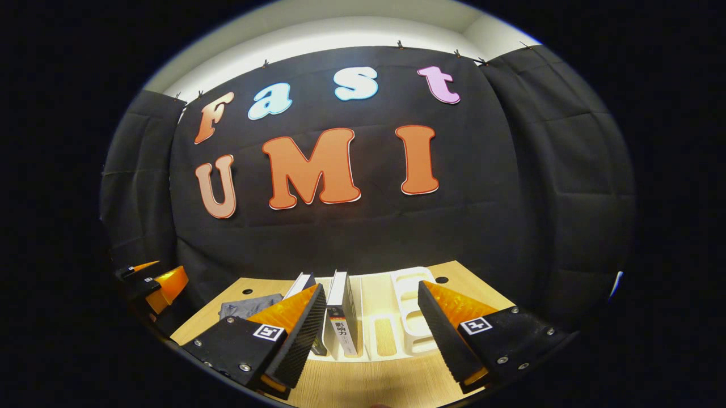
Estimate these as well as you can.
Along the camera's viewing axis, point (x=475, y=135) is 67.7 centimetres out.
From the look of it, the schoolbag near (x=249, y=306) is 45.7 centimetres from the camera.
The distance from the camera to the bookshelf near (x=411, y=306) is 34.7 centimetres.
Measured from the camera, point (x=394, y=232) is 74.3 centimetres away.
In this image, the depth of point (x=459, y=177) is roughly 71.4 centimetres.
The distance of point (x=467, y=94) from point (x=368, y=127) is about 58.5 centimetres.
Point (x=467, y=94) appears at a camera distance of 62.7 centimetres.
From the lens, point (x=368, y=127) is about 63.7 centimetres away.
